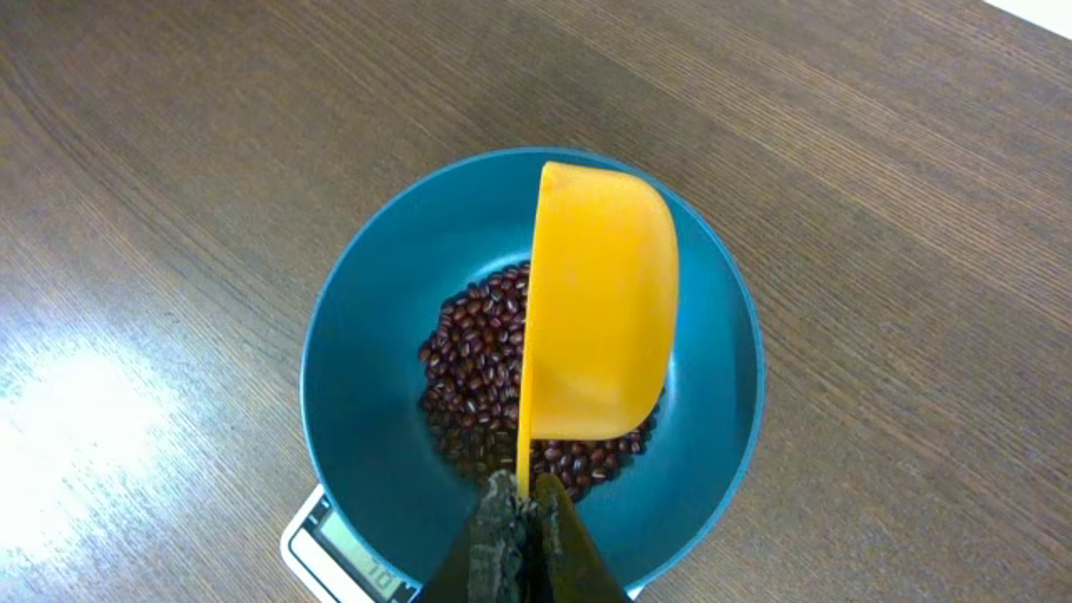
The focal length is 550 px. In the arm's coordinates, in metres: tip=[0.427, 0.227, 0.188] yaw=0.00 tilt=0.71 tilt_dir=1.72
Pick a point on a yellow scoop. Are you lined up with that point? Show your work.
Yellow scoop: pixel (600, 315)
Where the gripper would land, going straight down: (576, 471)
Offset right in the picture ≈ 0.013 m
Offset up in the picture ≈ 0.033 m
Picture right, in the arm's axes = (cos(yaw), sin(yaw)) = (cos(0.00), sin(0.00)) = (1.000, 0.000)
Picture up, in the arm's axes = (-sin(yaw), cos(yaw)) = (0.000, 1.000)
Move = offset right * picture right + offset up * picture up = 0.013 * (1.000, 0.000) + 0.033 * (0.000, 1.000) = (0.013, 0.033) m
New position = tip + move = (0.427, 0.227) + (0.013, 0.033) = (0.440, 0.260) m
Distance to move = sqrt(0.013^2 + 0.033^2) = 0.035 m
Lined up (within 0.02 m)? 0.035 >= 0.02, so no
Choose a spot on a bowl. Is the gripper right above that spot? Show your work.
Bowl: pixel (448, 233)
Where the gripper would land, going straight down: (576, 471)
Offset right in the picture ≈ -0.055 m
Offset up in the picture ≈ 0.103 m
Picture right, in the arm's axes = (cos(yaw), sin(yaw)) = (cos(0.00), sin(0.00)) = (1.000, 0.000)
Picture up, in the arm's axes = (-sin(yaw), cos(yaw)) = (0.000, 1.000)
Move = offset right * picture right + offset up * picture up = -0.055 * (1.000, 0.000) + 0.103 * (0.000, 1.000) = (-0.055, 0.103) m
New position = tip + move = (0.427, 0.227) + (-0.055, 0.103) = (0.372, 0.330) m
Distance to move = sqrt((-0.055)^2 + 0.103^2) = 0.117 m
Lined up (within 0.02 m)? 0.117 >= 0.02, so no
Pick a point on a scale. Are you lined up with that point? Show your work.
Scale: pixel (329, 560)
Where the gripper would land, going straight down: (576, 471)
Offset right in the picture ≈ -0.127 m
Offset up in the picture ≈ -0.045 m
Picture right, in the arm's axes = (cos(yaw), sin(yaw)) = (cos(0.00), sin(0.00)) = (1.000, 0.000)
Picture up, in the arm's axes = (-sin(yaw), cos(yaw)) = (0.000, 1.000)
Move = offset right * picture right + offset up * picture up = -0.127 * (1.000, 0.000) + (-0.045) * (0.000, 1.000) = (-0.127, -0.045) m
New position = tip + move = (0.427, 0.227) + (-0.127, -0.045) = (0.300, 0.182) m
Distance to move = sqrt((-0.127)^2 + (-0.045)^2) = 0.135 m
Lined up (within 0.02 m)? 0.135 >= 0.02, so no
